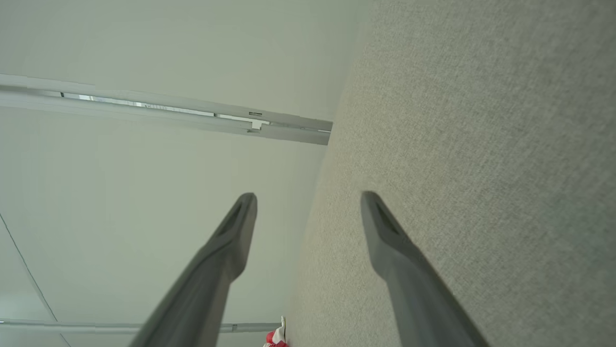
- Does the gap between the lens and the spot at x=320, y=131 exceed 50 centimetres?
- yep
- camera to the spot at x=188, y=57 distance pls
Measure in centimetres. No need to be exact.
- about 61 centimetres
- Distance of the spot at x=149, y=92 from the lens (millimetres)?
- about 636 millimetres
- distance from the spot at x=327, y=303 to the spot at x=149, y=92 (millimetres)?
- about 637 millimetres
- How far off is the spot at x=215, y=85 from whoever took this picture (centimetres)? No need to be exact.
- about 65 centimetres
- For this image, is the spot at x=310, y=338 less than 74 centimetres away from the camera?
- yep
